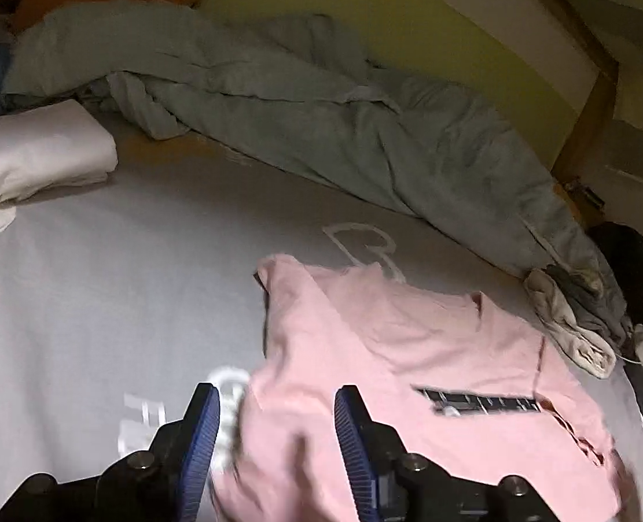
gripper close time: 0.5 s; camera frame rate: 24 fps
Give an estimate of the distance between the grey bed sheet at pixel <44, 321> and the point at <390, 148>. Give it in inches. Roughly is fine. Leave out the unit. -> 22
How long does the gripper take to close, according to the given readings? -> The gripper takes 0.5 s to close.
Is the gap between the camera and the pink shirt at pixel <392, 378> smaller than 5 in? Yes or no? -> no
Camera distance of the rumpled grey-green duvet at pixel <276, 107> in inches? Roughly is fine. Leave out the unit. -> 22
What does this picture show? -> A black two-fingered gripper is held over a pink shirt lying on a grey sheet, with a rumpled grey-green cover behind it.
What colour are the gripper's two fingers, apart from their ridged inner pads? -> The gripper's fingers are black.
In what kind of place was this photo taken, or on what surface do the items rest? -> On a bed
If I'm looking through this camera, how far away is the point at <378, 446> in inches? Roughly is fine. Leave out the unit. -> 3
